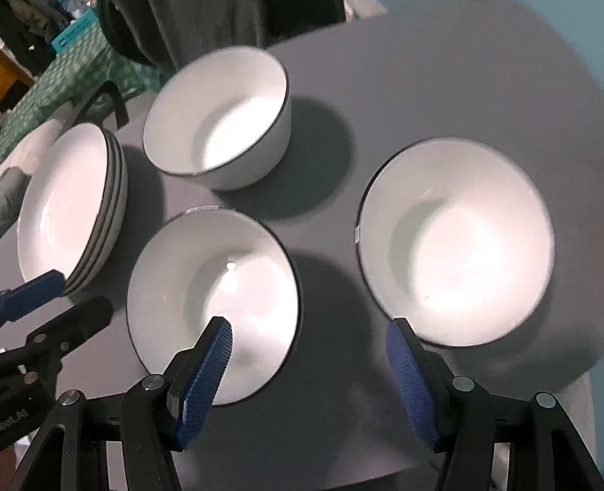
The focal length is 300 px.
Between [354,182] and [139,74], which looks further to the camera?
[139,74]

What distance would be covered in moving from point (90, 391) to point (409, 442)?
29.8 centimetres

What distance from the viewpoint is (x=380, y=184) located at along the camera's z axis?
6.71 inches

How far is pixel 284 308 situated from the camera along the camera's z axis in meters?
0.20

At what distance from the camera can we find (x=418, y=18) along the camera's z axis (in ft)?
0.77

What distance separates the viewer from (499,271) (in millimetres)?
171

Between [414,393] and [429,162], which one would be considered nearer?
[414,393]

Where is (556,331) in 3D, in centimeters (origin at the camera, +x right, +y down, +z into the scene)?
(19.0, 6.5, 16.1)

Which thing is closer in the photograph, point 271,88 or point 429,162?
point 429,162

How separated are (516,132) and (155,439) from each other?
29.2 centimetres

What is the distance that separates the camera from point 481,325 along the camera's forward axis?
158mm

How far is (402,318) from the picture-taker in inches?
4.20

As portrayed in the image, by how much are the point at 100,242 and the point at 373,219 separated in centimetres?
22.2

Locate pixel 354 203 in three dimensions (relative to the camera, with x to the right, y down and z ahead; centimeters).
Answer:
(3.7, -3.0, 21.1)

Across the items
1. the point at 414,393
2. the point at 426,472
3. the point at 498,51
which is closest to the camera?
the point at 414,393

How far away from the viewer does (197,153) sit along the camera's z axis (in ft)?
0.80

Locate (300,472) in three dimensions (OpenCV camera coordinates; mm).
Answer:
(-2, 169, 179)

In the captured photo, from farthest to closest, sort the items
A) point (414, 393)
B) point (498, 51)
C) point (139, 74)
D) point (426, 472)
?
1. point (139, 74)
2. point (498, 51)
3. point (426, 472)
4. point (414, 393)

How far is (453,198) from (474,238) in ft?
0.10

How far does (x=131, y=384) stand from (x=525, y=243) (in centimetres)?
32.6

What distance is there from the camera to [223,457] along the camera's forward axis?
192 millimetres

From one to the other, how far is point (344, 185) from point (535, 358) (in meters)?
0.20

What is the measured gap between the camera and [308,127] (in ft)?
0.75
